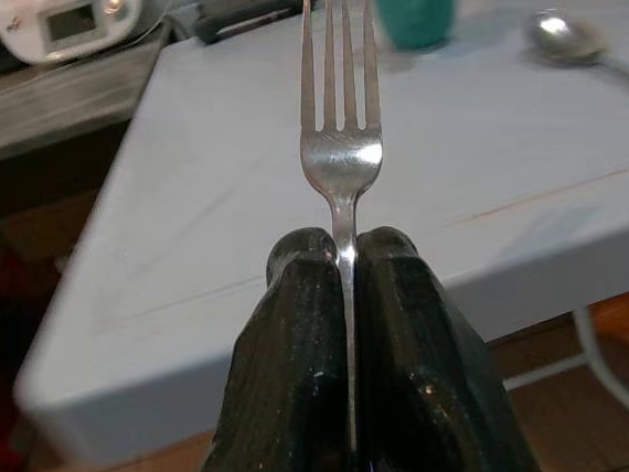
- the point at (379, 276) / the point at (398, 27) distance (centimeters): 34.9
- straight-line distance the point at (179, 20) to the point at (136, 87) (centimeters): 63.6
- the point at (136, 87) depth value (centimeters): 56.3
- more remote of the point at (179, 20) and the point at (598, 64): point at (179, 20)
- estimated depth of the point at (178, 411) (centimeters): 16.8
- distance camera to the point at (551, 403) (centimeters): 87.2
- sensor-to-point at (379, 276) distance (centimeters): 7.6
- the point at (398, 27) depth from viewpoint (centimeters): 36.9
